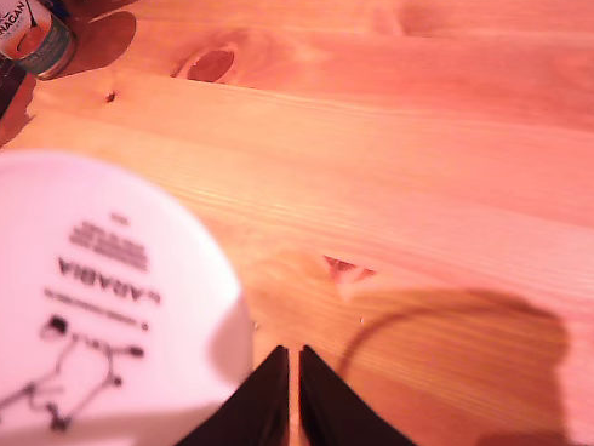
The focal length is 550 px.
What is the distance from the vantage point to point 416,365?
0.824 feet

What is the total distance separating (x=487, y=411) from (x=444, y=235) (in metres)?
0.08

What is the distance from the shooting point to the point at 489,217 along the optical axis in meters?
0.26

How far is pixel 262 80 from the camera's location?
0.36 metres

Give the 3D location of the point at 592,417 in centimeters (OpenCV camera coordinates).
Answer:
(11.4, 7.6, 21.5)

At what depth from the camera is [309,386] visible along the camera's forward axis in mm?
106

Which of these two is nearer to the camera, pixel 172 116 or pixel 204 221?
pixel 204 221

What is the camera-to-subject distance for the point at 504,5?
30.5cm

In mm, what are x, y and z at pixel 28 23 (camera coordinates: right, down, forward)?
(-207, -154, 430)

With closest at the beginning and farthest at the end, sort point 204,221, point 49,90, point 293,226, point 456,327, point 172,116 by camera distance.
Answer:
point 456,327
point 293,226
point 204,221
point 172,116
point 49,90

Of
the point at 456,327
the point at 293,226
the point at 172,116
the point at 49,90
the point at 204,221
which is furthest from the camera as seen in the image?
the point at 49,90

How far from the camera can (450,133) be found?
28.9 centimetres

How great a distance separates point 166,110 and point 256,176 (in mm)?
103

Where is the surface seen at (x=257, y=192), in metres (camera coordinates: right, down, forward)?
(-0.024, -0.018, 0.330)

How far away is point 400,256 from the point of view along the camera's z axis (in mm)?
275

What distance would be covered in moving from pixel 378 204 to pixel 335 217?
25 mm

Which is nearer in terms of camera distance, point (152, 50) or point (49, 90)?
point (152, 50)

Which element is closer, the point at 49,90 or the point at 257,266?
the point at 257,266

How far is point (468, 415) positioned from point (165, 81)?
0.30 metres

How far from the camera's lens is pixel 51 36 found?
44.9 centimetres

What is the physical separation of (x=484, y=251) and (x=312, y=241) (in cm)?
8.9

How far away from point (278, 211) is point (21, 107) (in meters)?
0.29

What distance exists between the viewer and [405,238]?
278mm
